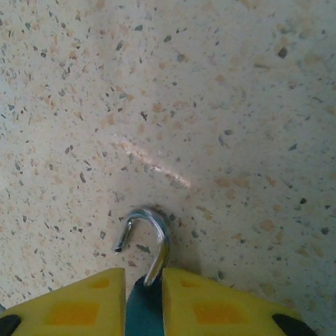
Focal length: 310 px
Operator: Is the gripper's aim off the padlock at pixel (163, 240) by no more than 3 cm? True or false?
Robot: True.
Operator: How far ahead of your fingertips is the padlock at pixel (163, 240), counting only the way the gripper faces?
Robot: Approximately 0.9 cm.
